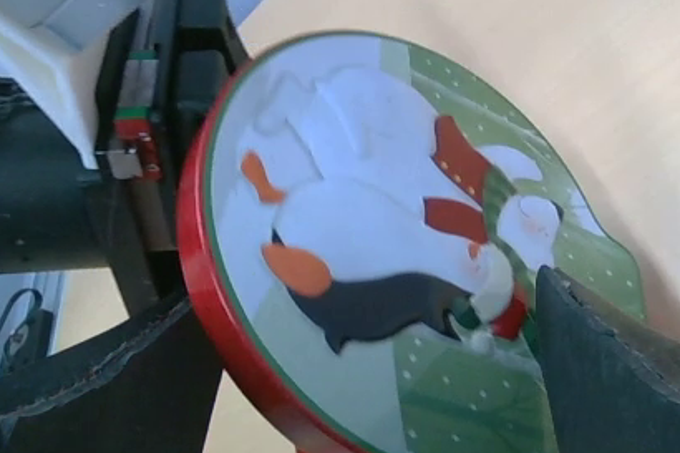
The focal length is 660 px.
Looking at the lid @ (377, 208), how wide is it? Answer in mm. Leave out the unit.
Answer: 85
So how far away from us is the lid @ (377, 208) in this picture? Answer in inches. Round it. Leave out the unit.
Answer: 6
